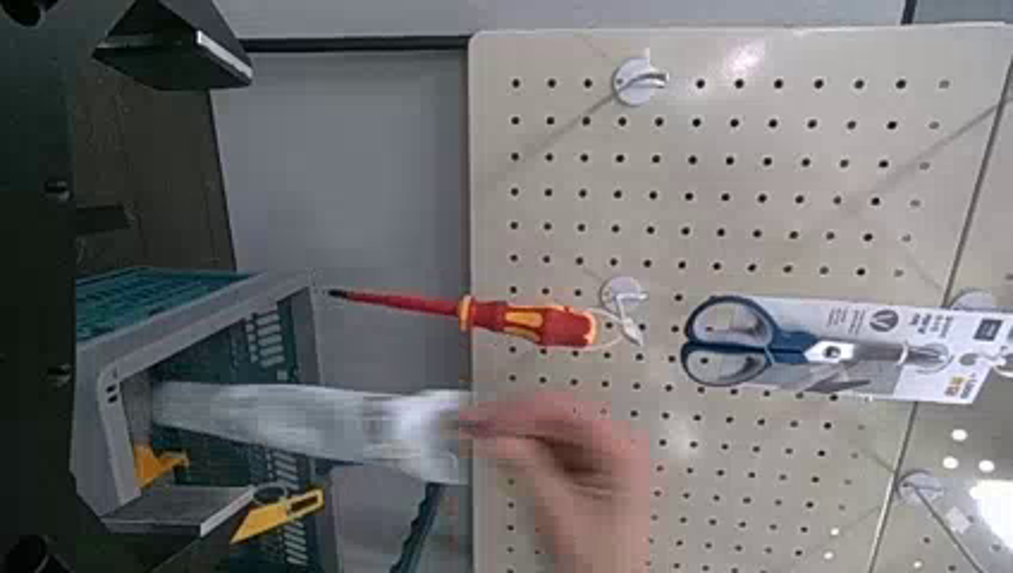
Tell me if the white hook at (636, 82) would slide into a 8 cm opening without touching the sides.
yes
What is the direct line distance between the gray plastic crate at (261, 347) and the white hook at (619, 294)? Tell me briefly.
Just about 30.3 cm.
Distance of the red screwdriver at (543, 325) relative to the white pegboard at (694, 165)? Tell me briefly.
About 18.2 cm apart.
